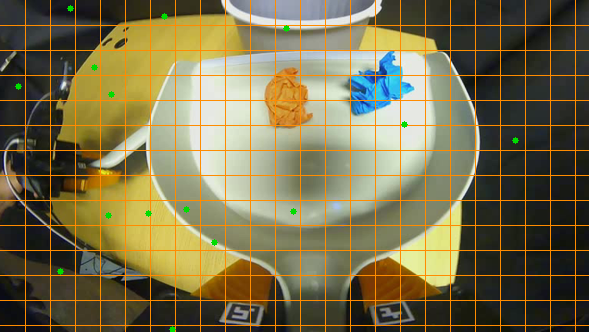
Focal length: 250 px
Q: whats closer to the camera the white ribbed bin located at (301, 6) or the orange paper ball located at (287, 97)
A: The orange paper ball is nearer.
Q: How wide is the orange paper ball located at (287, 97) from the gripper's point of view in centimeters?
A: Best guess: 3.3 cm.
